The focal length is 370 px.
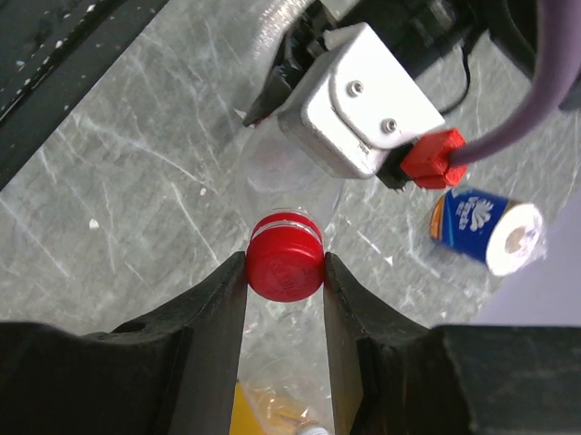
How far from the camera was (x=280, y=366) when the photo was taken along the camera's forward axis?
0.508 metres

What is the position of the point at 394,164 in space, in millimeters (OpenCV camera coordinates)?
(42, -22, 147)

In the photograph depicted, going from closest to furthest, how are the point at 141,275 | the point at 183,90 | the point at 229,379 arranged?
the point at 229,379
the point at 183,90
the point at 141,275

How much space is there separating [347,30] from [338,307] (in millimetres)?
112

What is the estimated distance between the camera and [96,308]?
1.219 ft

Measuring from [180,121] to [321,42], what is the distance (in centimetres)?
20.2

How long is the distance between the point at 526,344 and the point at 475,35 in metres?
0.196

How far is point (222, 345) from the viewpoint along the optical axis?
0.100m

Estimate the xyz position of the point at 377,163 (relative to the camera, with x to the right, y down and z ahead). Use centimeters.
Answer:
(3.4, -2.1, 14.3)

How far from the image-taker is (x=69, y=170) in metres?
0.322

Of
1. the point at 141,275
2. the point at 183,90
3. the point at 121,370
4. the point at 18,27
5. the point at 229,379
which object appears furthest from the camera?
the point at 141,275

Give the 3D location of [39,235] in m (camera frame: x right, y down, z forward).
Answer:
(-0.226, 0.016, 0.328)

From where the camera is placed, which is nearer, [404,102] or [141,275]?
[404,102]

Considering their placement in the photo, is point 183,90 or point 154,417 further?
point 183,90

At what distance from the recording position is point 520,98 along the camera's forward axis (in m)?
0.537

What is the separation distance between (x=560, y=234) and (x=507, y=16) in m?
0.692

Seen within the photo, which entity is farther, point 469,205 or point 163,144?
point 469,205

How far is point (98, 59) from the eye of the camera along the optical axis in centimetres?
31.2

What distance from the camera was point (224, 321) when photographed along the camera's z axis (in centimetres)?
10.2

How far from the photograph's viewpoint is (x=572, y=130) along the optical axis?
0.621 meters

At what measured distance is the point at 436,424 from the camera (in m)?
0.033

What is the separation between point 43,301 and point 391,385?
1.295 ft

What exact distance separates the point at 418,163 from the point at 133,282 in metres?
0.334
